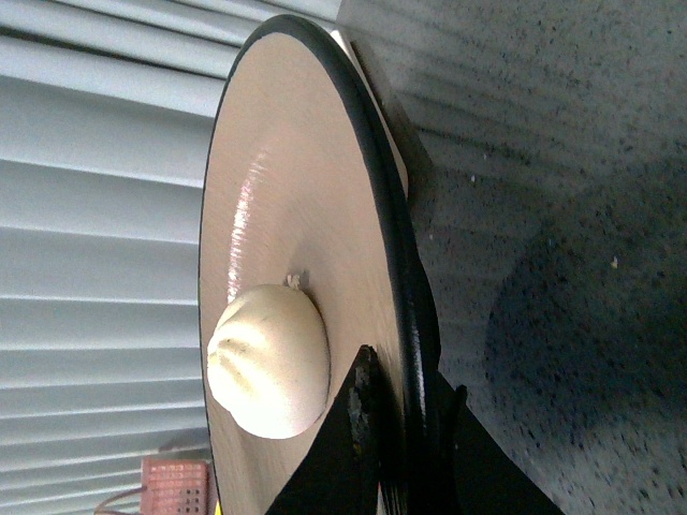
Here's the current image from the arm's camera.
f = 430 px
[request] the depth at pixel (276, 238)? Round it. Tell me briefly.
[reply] Somewhere near 8 inches.
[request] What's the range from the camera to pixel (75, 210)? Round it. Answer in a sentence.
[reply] I'd estimate 23 inches.
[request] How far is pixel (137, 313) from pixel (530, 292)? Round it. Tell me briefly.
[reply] Looks like 30 inches.
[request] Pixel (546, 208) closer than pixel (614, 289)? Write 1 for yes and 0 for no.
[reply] 0
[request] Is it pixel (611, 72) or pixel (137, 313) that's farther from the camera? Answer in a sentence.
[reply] The farther one is pixel (137, 313).
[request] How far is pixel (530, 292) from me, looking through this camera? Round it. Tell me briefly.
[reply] Roughly 7 inches.
